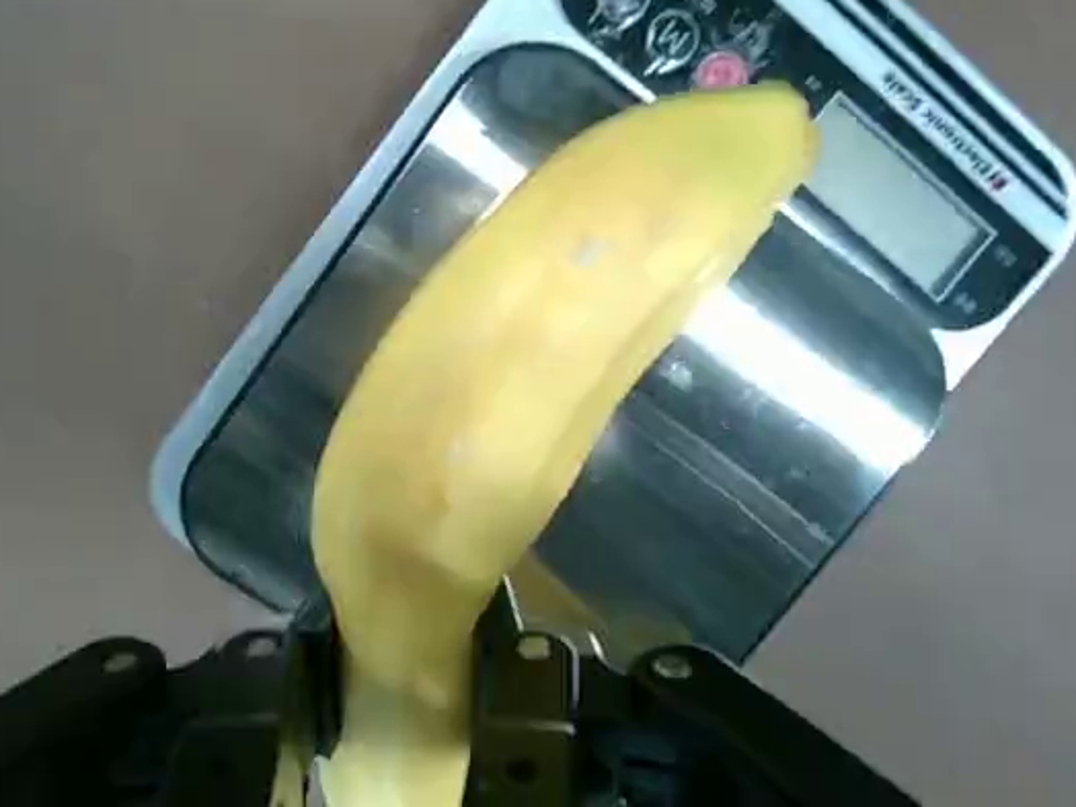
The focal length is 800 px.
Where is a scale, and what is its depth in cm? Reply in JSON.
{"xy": [871, 194], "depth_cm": 18.2}
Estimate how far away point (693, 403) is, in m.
0.184
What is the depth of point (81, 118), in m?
0.197
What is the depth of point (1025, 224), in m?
0.185
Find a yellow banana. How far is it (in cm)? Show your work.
Location: (526, 417)
Edges: (345, 706), (680, 98)
Size in pixels = √((680 − 345)² + (706 − 98)²) = 694 px
Real size ≈ 11.4 cm
Distance = focal length × real size ÷ size in pixels = 800 × 11.4 ÷ 694 = 13.1 cm
